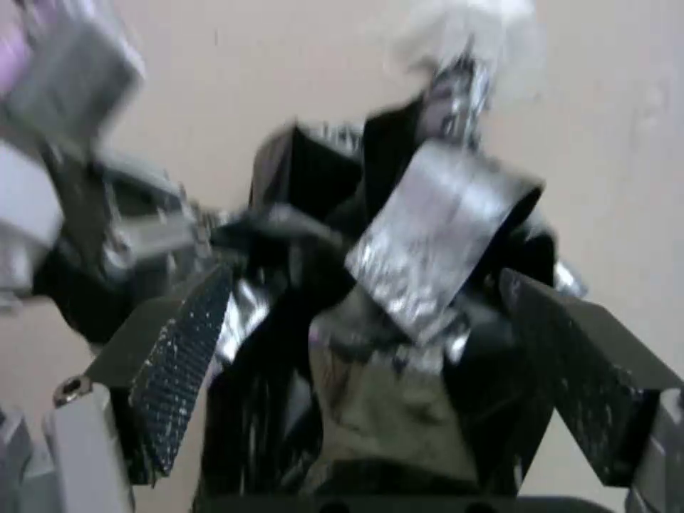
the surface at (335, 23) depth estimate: 30 centimeters.
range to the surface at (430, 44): 31 centimeters.
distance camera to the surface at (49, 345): 43 centimeters.
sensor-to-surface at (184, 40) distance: 33 centimeters.
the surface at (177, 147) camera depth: 35 centimeters.
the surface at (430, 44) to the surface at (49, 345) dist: 51 centimeters.
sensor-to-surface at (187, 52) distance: 33 centimeters.
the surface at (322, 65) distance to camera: 31 centimeters.
